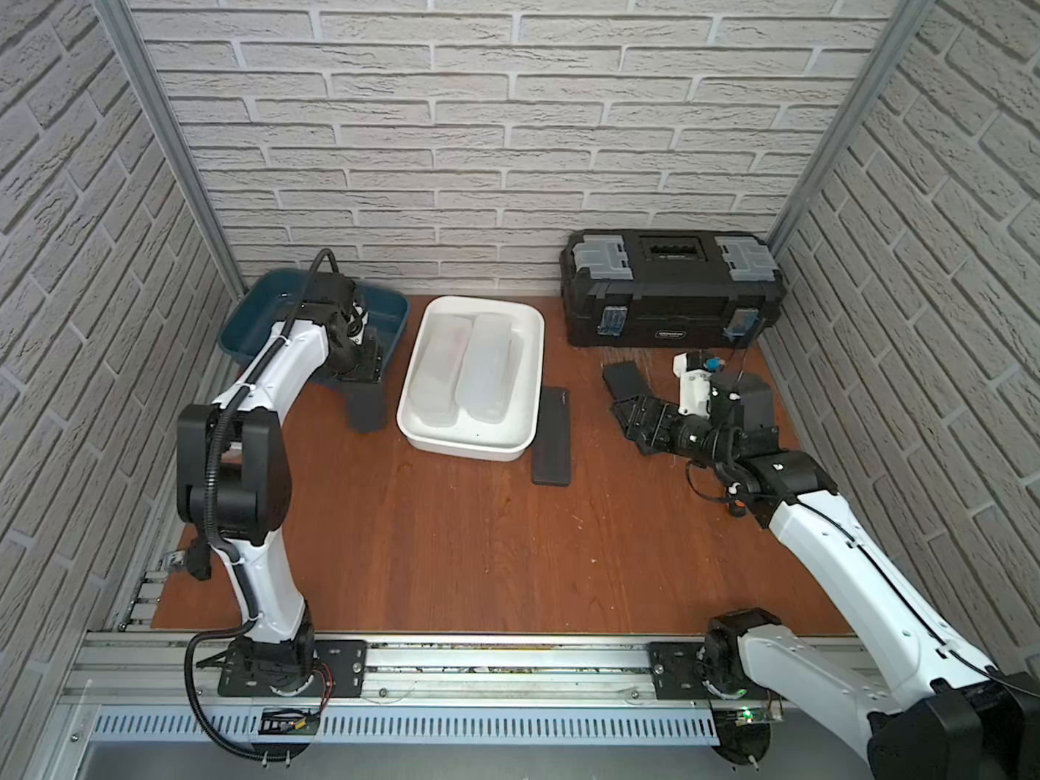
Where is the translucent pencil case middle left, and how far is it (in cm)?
(439, 366), 99.5 cm
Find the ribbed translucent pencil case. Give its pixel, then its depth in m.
(489, 389), 0.971 m
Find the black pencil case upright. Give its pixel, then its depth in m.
(551, 451), 0.959 m
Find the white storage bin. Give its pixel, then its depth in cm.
(511, 438), 98.0 cm
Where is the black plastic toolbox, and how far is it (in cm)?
(621, 288), 101.2 cm
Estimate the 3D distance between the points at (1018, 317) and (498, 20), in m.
0.802
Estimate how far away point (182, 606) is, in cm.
81.8
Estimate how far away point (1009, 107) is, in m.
0.660
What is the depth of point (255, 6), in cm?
81.0
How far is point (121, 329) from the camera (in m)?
0.842
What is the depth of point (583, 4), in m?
0.808
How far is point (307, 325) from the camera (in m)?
0.661
